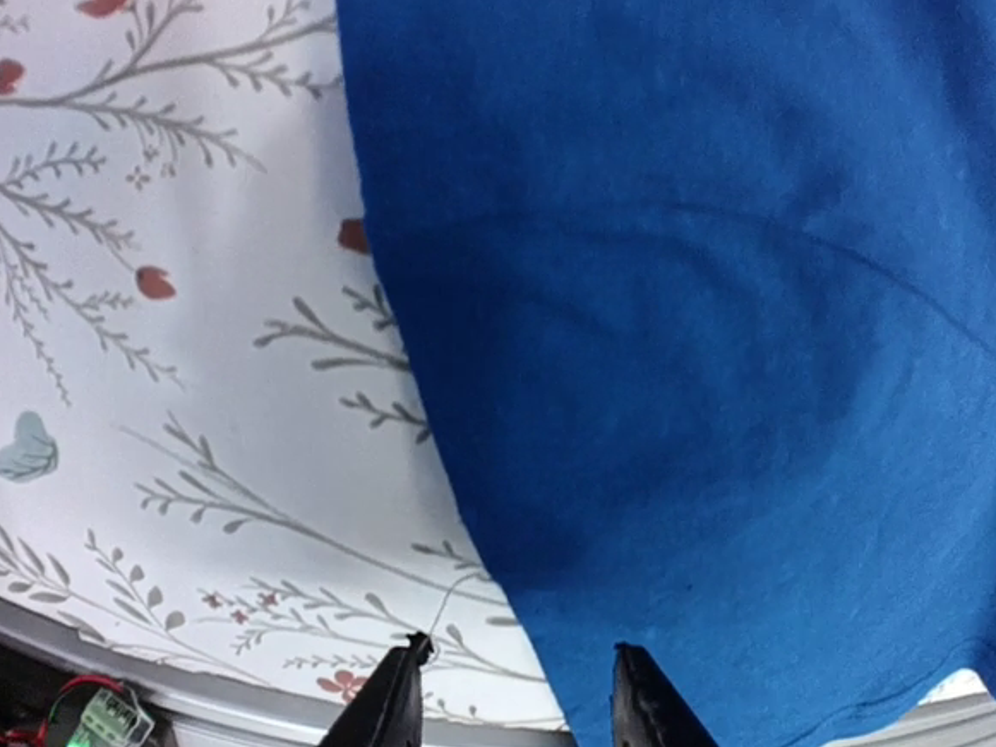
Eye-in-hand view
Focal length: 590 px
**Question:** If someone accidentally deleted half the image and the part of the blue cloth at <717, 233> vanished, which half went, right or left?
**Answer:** Right

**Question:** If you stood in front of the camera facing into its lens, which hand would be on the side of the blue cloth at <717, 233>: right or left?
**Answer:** Left

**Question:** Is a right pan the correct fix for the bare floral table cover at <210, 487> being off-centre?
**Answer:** No

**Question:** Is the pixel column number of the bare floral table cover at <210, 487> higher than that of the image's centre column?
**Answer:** No

